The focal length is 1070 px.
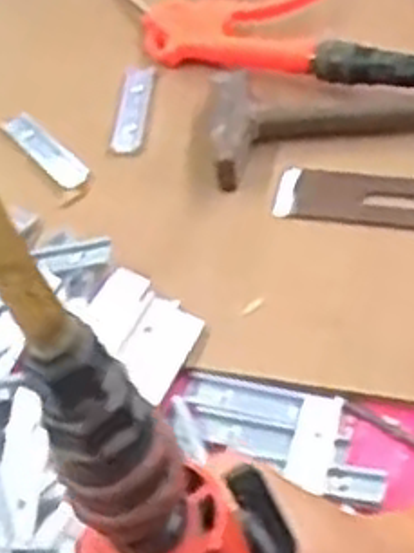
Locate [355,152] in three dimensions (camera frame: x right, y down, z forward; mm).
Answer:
(89, -73, 635)

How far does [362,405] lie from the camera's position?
21.19 inches

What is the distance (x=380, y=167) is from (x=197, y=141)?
0.375 feet

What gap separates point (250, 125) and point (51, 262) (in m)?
0.144

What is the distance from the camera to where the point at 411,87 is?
0.637 meters

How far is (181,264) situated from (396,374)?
13.4 cm

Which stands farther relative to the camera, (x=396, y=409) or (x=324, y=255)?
(x=324, y=255)

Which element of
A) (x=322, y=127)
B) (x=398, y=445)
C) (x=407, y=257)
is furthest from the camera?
(x=322, y=127)

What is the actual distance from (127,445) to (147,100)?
1.542 feet

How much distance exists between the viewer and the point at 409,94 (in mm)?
636

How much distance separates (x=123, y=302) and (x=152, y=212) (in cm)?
6.9

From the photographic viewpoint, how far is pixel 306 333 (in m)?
0.558

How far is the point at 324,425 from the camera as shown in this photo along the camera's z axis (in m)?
0.534

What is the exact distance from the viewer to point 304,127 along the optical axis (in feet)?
2.112

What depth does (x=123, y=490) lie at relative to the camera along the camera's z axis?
0.245 meters

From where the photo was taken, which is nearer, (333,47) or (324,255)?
(324,255)

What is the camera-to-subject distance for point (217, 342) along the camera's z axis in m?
0.564

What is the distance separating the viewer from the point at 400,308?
0.558m

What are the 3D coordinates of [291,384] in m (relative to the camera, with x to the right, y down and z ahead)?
(0.043, 0.053, 0.547)

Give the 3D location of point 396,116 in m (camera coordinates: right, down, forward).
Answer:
(0.115, -0.096, 0.638)

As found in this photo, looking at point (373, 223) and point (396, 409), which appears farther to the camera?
point (373, 223)

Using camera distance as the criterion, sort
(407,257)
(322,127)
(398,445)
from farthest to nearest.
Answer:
(322,127)
(407,257)
(398,445)
